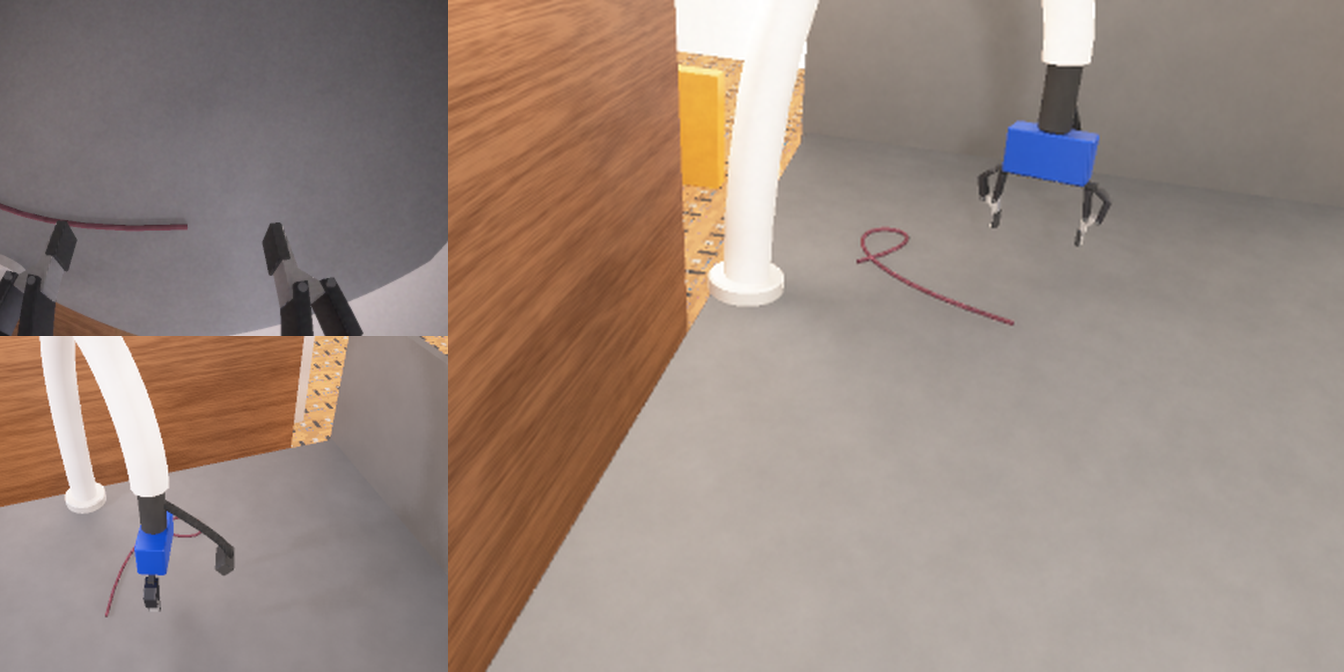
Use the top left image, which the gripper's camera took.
Does the surface at x=234, y=223 lie beyond 20 inches of the camera? True or false?
False
What depth does the camera see the surface at x=347, y=1 at? [inches] Tell me briefly.
Approximately 4.9 inches.
Could you estimate how far the surface at x=249, y=0 is from the camera? [inches] Tell me briefly.
Close to 4.7 inches.
